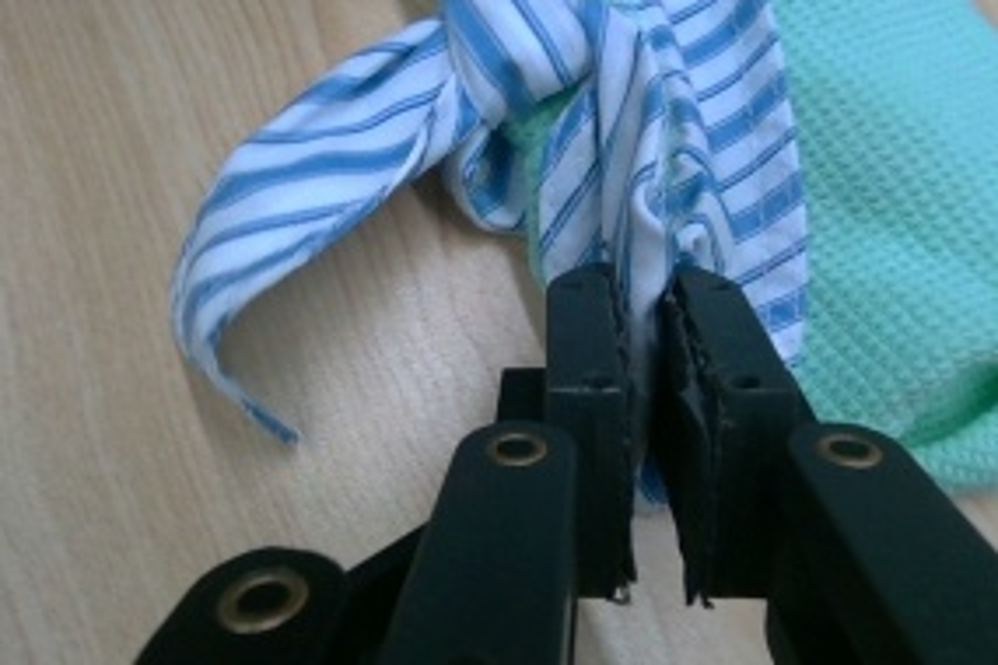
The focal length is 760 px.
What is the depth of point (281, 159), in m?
0.09
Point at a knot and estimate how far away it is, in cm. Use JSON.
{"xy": [516, 29], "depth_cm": 9.7}
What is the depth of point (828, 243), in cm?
11.7
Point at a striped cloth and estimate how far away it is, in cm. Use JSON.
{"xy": [614, 8], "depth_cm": 9.6}
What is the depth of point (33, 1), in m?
0.12
